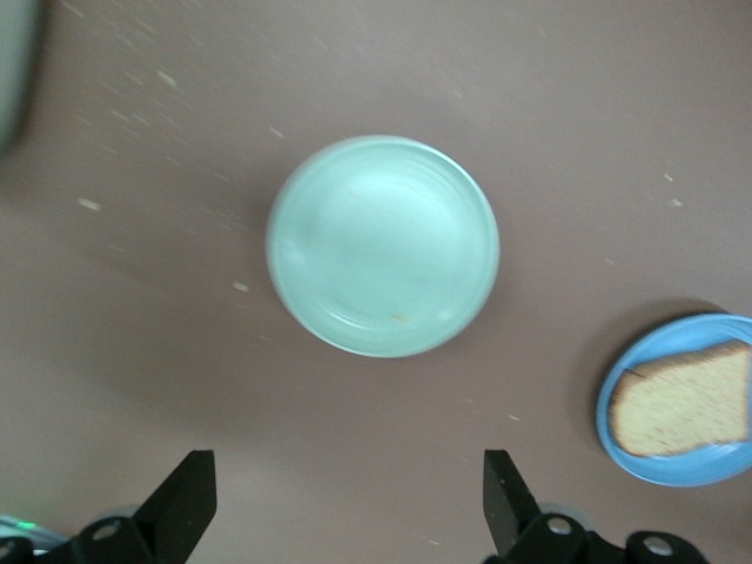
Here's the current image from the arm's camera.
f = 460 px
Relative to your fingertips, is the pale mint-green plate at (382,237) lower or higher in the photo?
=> higher
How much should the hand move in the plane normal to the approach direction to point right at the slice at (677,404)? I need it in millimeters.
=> right by 308; down by 81
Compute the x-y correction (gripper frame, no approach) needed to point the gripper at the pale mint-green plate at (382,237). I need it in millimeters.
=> right by 12; up by 85
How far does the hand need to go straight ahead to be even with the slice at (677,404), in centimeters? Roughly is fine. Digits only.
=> 28
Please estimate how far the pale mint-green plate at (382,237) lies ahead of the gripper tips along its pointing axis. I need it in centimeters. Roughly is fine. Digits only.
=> 26
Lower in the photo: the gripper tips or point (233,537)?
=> point (233,537)
